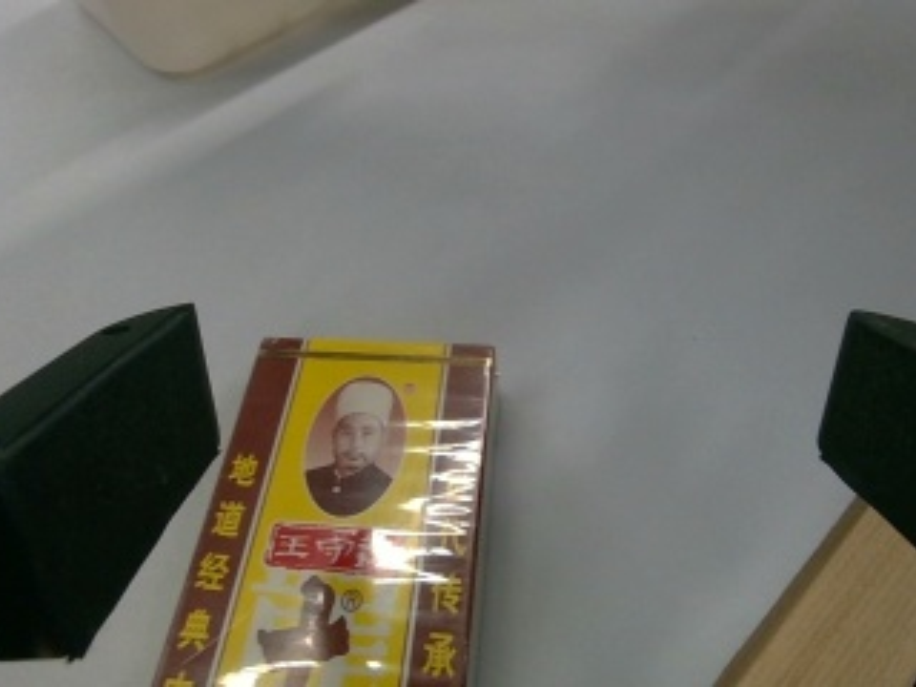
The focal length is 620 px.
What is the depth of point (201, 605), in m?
0.120
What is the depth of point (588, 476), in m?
0.155
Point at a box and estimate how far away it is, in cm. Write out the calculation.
Location: (333, 579)
Endpoints: (209, 508), (483, 529)
Apparent span = sqrt((483 - 209)^2 + (529 - 508)^2) = 275 px
Real span: about 5.8 cm
Distance from the camera = focal length * real span / apparent span = 620 * 5.8 / 275 = 13.1 cm
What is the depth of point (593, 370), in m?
0.171
